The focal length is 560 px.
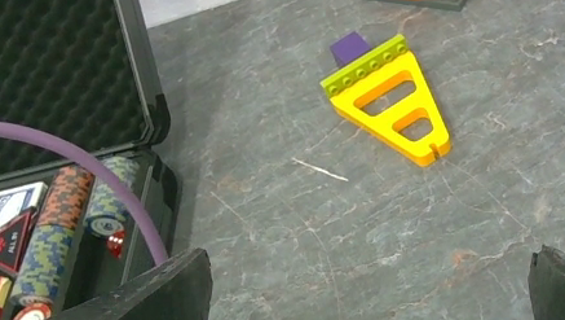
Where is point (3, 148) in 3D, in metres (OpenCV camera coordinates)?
(-0.288, -0.010, 0.643)

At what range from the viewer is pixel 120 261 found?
0.502 metres

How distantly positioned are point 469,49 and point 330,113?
0.512 ft

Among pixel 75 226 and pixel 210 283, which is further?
pixel 75 226

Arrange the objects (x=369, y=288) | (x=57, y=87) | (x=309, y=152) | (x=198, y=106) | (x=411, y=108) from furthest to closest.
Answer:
(x=198, y=106), (x=57, y=87), (x=309, y=152), (x=411, y=108), (x=369, y=288)

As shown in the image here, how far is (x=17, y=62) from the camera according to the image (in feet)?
2.049

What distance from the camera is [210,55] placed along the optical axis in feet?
2.342

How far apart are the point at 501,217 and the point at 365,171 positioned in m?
0.134

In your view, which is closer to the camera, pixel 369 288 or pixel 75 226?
pixel 369 288

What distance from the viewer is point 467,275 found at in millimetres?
415

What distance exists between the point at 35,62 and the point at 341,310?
0.405 m

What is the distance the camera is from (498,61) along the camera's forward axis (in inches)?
20.81

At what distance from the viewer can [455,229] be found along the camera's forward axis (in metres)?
0.442

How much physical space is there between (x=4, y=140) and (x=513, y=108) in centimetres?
52.2

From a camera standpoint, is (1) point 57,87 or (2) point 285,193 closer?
(2) point 285,193

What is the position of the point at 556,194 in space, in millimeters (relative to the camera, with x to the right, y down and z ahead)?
(222, 28, 423)

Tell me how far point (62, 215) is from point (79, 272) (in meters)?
0.058

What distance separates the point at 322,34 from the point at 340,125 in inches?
5.73

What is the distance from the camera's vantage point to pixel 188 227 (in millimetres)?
560

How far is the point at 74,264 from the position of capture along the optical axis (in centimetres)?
50.9

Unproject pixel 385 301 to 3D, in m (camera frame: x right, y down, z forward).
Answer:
(0.082, 0.112, 0.430)

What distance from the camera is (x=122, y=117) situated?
598mm

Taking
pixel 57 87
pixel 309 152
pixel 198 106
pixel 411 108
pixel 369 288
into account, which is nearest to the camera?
pixel 369 288
